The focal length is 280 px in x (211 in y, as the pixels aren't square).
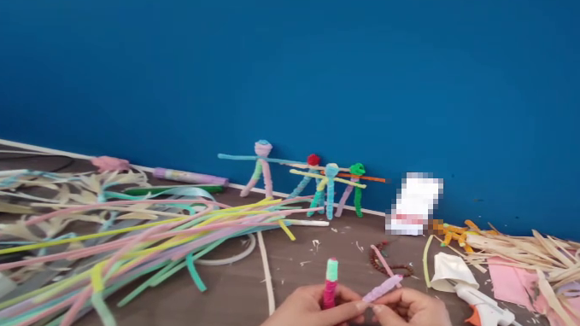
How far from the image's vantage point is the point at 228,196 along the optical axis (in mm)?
568

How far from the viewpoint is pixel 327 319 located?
0.24 metres

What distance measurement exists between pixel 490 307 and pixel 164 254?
1.428ft

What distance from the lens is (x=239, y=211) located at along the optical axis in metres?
0.47

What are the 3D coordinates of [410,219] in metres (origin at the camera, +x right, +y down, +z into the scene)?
(0.214, 0.137, 0.479)

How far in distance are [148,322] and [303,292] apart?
0.17 metres

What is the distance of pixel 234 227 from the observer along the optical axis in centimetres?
43.9

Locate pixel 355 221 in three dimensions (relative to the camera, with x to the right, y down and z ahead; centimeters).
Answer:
(11.3, 14.5, 51.8)

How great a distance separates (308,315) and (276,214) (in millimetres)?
237

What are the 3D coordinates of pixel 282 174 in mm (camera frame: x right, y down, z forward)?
(-12, 26, 528)

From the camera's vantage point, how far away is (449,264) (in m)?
0.36

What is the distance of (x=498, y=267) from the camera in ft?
1.25

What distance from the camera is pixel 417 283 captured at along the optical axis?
36.3 centimetres

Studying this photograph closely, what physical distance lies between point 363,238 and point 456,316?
22.3cm

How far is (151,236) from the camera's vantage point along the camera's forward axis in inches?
15.95

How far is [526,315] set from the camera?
0.29 meters

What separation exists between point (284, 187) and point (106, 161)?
274 mm

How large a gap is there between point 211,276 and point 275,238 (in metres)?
0.10
